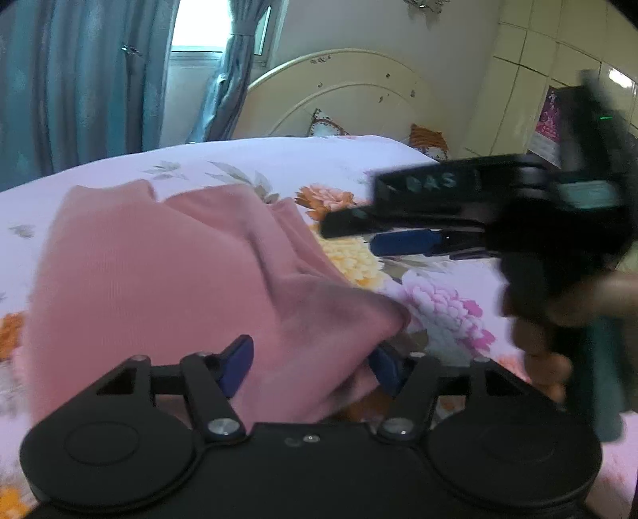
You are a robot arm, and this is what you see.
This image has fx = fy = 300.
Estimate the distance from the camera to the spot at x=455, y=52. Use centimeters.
160.4
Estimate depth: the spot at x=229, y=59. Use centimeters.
98.2
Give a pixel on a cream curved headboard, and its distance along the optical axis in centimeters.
x=339, y=92, 139.3 centimetres
